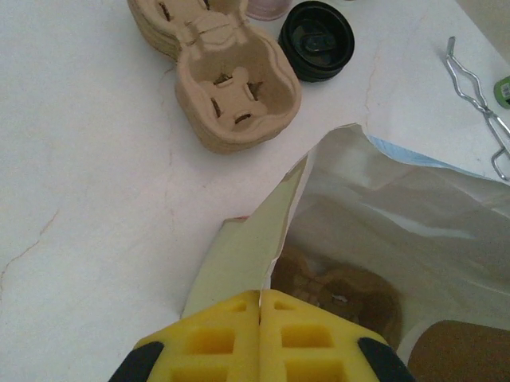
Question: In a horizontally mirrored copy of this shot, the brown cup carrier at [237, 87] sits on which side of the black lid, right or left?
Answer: right

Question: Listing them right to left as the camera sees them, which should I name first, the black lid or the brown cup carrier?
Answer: the black lid

